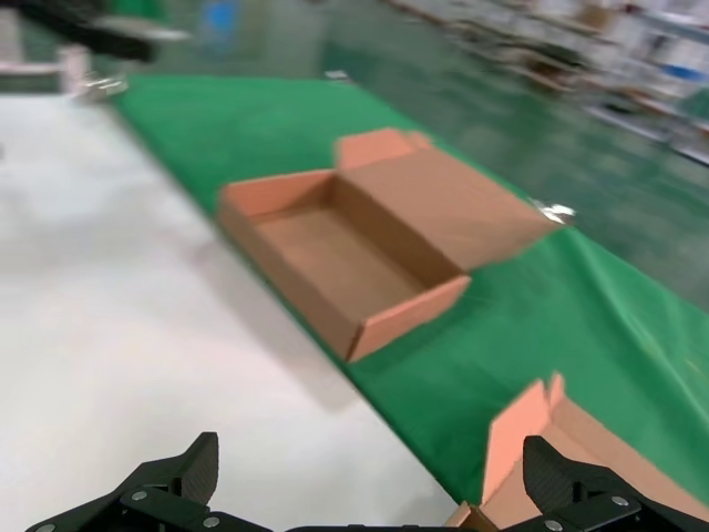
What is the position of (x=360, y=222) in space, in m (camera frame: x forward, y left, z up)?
(0.593, -0.005, 0.063)

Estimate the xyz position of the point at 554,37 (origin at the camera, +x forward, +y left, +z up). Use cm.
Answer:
(466.6, -214.6, 251.3)

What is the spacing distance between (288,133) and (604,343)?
0.603m

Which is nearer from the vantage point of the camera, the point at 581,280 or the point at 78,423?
the point at 78,423

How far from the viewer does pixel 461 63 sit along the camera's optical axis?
15.944ft

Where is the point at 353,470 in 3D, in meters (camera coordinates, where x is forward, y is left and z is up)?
(0.343, 0.002, -0.160)

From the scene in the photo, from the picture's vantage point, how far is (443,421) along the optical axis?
400 mm

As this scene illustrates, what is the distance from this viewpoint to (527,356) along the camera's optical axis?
1.657 feet

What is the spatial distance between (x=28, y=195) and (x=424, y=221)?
1.531ft

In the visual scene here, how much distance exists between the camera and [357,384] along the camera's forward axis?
40.8cm

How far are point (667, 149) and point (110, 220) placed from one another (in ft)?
17.693

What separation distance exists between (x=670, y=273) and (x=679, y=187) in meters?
1.682

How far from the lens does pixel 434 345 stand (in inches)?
18.72

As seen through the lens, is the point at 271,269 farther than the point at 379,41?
No

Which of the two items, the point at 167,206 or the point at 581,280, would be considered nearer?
the point at 167,206

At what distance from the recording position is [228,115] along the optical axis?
0.769 m

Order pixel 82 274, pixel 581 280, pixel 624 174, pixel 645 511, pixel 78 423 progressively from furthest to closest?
pixel 624 174 → pixel 581 280 → pixel 82 274 → pixel 78 423 → pixel 645 511

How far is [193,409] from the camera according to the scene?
0.345 m

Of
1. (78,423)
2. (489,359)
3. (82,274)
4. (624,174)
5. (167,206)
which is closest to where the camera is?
(78,423)

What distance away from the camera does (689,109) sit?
13.357 ft

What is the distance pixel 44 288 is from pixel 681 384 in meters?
0.715

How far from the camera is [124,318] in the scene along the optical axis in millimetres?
394

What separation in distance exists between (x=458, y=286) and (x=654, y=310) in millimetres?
370
